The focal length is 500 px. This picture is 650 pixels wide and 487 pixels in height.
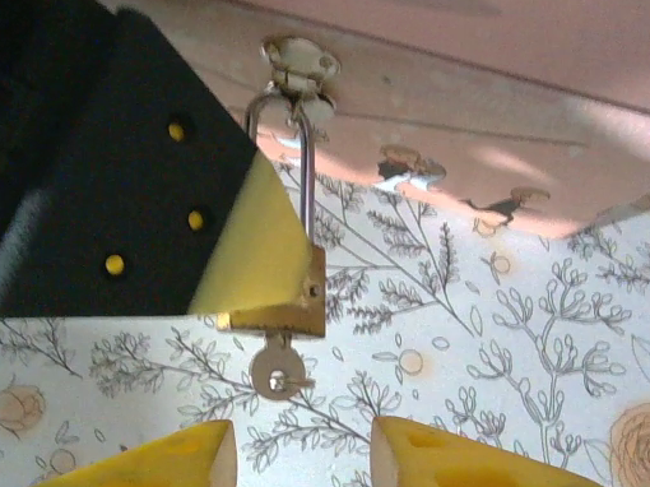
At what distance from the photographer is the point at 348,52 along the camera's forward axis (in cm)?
13.5

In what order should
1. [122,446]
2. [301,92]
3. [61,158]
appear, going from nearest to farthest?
1. [61,158]
2. [301,92]
3. [122,446]

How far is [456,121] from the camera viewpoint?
152 millimetres

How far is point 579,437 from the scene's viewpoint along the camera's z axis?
0.611 ft

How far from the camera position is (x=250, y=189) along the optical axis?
0.098 meters

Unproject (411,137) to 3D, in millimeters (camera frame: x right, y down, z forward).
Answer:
(28, -35, 165)

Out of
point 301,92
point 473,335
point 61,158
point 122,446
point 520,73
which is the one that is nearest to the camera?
point 61,158

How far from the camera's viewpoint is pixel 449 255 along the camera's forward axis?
204mm

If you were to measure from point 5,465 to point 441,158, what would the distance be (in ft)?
0.611

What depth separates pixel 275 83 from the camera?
15.2 cm

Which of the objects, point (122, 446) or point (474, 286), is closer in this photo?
point (122, 446)

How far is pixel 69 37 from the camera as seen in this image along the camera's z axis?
3.29 inches

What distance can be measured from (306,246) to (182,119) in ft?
0.143

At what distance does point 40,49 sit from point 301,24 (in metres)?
0.068

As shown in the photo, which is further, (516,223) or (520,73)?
(516,223)

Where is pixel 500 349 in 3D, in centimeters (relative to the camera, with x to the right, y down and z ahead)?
(6.7, 4.1, 19.4)

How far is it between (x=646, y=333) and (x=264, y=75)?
176mm

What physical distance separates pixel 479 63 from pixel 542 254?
0.106 m

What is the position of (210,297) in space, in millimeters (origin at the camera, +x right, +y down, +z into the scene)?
(-22, 10, 95)

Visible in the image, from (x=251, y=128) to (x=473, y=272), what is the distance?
110 millimetres

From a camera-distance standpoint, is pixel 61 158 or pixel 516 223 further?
pixel 516 223

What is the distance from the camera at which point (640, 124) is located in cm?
13.3

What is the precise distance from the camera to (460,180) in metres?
0.183
